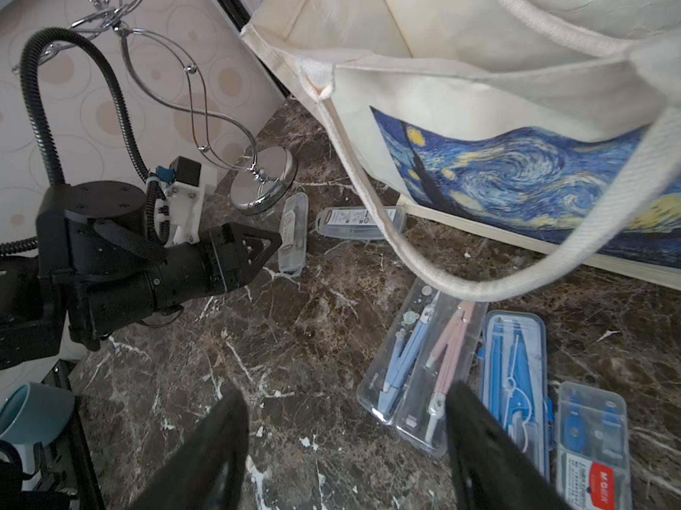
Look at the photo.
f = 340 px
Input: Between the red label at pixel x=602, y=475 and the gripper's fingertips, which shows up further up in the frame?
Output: The gripper's fingertips
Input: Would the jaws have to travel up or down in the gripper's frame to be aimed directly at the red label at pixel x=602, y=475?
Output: Down
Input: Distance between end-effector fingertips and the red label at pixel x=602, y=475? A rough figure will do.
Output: Around 24 centimeters
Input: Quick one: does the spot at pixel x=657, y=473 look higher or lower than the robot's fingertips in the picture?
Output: Lower
